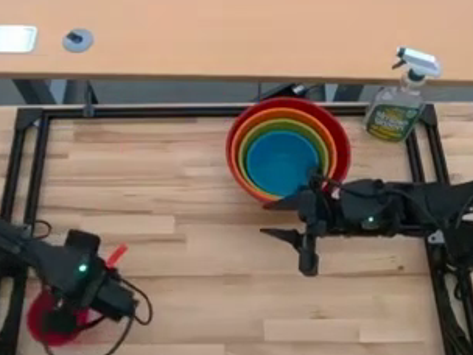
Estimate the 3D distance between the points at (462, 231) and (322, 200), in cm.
32.5
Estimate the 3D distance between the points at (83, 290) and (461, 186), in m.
0.576
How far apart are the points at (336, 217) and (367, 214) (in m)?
0.095
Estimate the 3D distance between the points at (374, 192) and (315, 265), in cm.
15.6
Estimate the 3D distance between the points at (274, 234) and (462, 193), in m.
0.290
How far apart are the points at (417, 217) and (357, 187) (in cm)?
10.8
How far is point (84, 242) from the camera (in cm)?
91.0
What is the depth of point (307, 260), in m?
0.762
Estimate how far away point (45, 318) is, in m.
0.865
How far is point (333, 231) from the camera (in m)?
0.779
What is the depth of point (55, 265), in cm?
71.4
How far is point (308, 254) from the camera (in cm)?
76.6
